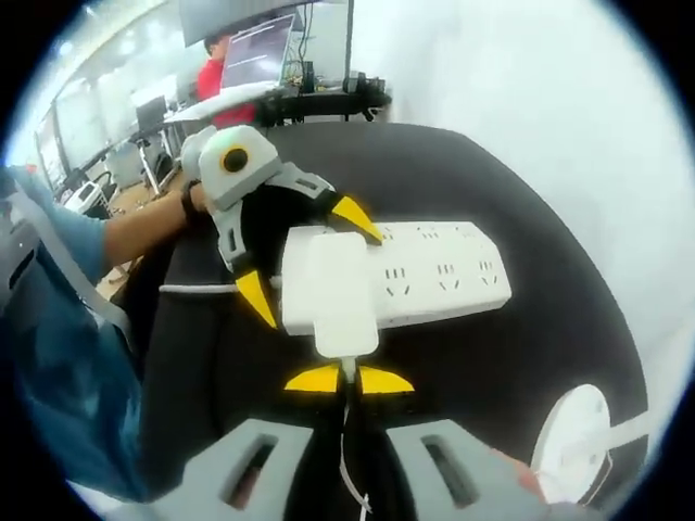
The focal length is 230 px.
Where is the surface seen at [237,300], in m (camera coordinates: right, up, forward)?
(-0.101, -0.034, 0.186)

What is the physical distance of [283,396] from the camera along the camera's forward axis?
77mm

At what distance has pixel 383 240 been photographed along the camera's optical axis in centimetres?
19.3

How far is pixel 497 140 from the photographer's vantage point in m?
0.477

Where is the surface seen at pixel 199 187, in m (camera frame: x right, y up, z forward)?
(-0.184, 0.091, 0.225)

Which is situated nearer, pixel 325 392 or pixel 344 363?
pixel 325 392

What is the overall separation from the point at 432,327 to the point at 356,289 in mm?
102

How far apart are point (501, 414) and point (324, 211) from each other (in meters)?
0.228

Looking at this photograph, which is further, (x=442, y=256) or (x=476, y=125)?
(x=476, y=125)

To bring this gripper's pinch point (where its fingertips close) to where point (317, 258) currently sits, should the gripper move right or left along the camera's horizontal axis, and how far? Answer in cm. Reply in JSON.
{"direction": "left", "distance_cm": 2.8}

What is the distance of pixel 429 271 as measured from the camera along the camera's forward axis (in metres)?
0.176

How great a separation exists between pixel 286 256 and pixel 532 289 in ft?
0.893

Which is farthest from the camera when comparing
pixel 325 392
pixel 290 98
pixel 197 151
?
pixel 290 98

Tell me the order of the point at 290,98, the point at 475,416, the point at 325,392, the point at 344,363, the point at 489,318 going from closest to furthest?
the point at 325,392 → the point at 344,363 → the point at 475,416 → the point at 489,318 → the point at 290,98

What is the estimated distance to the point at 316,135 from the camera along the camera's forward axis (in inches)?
18.74

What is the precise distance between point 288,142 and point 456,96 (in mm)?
611

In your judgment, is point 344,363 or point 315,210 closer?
point 344,363

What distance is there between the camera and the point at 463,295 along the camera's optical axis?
0.167 metres

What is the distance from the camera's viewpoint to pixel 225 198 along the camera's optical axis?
0.590 feet

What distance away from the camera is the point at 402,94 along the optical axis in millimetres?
936

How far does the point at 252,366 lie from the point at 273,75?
657 mm

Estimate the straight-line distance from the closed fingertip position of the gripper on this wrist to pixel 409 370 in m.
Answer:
0.050

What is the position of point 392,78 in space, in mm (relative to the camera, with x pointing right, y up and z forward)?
(245, 1049, 982)

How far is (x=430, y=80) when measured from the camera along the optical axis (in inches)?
26.73

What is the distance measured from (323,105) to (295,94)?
0.170m

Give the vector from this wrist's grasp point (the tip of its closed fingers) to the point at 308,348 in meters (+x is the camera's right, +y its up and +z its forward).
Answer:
(-0.042, -0.011, 0.035)

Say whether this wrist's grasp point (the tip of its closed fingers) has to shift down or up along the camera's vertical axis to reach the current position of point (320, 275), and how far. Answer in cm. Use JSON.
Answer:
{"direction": "up", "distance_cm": 4.9}
